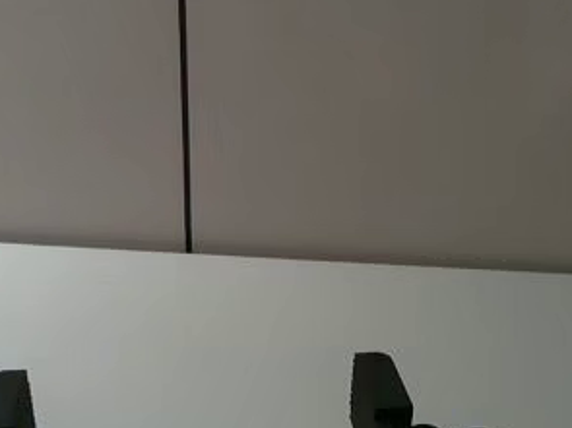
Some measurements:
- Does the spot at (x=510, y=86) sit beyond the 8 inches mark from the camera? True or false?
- True
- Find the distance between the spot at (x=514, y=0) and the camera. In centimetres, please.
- About 44.2 centimetres
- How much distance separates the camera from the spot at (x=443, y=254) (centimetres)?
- About 52.5 centimetres
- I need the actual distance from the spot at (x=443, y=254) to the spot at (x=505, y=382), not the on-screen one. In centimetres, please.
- About 11.4 centimetres
